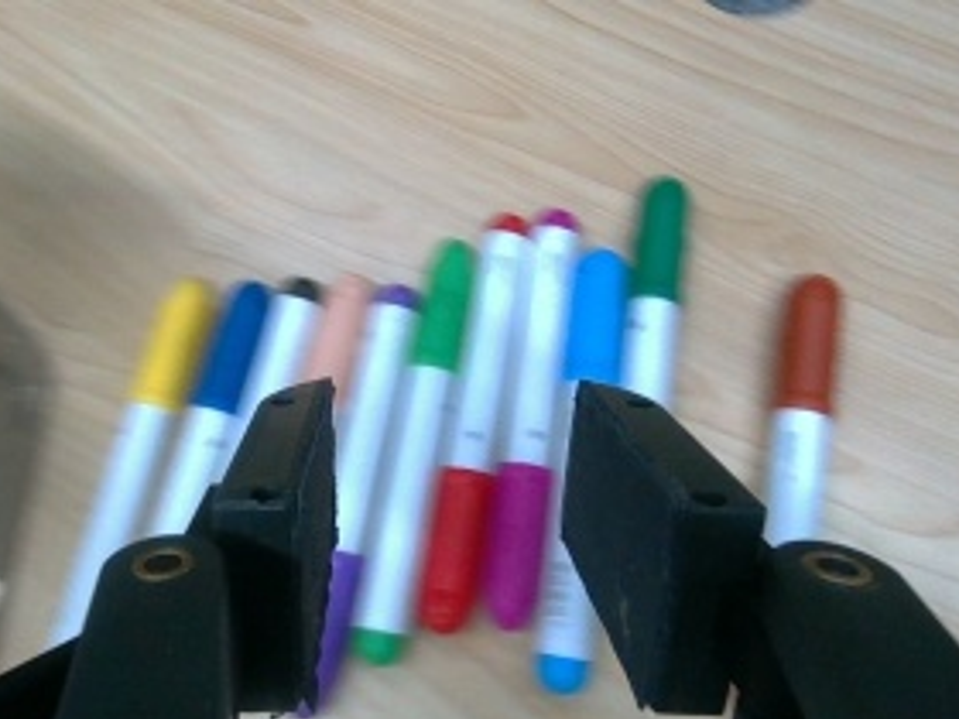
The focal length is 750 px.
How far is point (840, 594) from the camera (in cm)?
6.5
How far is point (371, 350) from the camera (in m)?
0.238
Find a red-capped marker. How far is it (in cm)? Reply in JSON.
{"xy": [810, 320], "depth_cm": 22.5}
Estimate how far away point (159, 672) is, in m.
0.058
